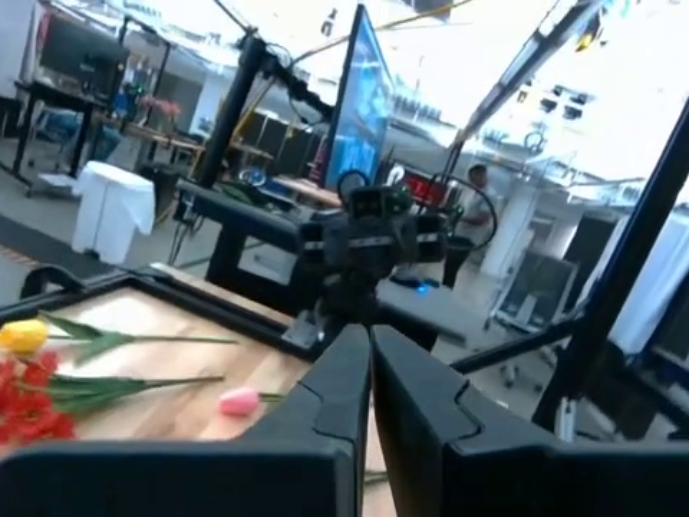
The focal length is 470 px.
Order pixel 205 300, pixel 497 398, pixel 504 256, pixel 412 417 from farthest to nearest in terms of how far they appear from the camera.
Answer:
pixel 504 256, pixel 497 398, pixel 205 300, pixel 412 417

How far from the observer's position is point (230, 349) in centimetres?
69.6

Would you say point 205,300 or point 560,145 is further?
point 560,145

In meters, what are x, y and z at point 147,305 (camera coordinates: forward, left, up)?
(0.733, 0.317, -0.075)

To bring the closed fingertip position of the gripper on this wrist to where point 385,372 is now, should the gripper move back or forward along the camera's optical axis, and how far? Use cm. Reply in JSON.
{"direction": "back", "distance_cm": 2.3}

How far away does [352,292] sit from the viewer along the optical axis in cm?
74.7

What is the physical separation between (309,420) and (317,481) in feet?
0.092

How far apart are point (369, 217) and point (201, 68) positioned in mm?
4870

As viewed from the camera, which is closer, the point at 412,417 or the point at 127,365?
the point at 412,417

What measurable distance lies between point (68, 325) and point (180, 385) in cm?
15.6

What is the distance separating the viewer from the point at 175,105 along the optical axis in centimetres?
488.0

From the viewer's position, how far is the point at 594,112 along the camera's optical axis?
15.180ft

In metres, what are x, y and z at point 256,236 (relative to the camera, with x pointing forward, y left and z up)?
(1.125, 0.215, 0.054)

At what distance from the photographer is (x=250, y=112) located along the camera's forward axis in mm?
1248

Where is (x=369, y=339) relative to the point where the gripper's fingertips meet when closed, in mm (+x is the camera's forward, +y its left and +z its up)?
(-13, 1, 3)

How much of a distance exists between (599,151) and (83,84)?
4.805 meters

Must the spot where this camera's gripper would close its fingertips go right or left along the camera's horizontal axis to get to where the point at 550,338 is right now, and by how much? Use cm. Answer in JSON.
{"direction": "right", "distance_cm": 30.8}

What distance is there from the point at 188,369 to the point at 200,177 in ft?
2.331

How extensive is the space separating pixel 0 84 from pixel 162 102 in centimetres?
167.7

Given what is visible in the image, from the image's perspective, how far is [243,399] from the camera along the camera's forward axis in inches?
21.21

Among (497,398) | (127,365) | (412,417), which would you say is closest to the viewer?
(412,417)

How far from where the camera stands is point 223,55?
4813 mm

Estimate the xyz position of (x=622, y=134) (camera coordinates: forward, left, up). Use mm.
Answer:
(4582, -2693, 1204)

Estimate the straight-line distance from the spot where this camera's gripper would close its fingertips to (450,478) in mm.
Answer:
53

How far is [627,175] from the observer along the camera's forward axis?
15.069 ft

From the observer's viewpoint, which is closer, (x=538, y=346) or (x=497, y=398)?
(x=538, y=346)

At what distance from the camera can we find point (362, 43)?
1.087 meters
